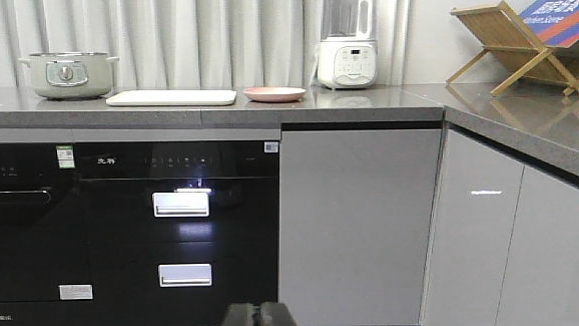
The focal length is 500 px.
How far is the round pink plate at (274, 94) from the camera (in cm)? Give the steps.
Actual size ≈ 17.9 cm
Edge pixels: (244, 94), (304, 94)
Size in the image = 304 - 244 = 60 px
Depth = focal length * actual size / size in the image = 500 * 17.9 / 60 = 149.2 cm
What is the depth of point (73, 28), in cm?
191.5
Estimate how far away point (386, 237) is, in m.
1.54
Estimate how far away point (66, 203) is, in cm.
146.7
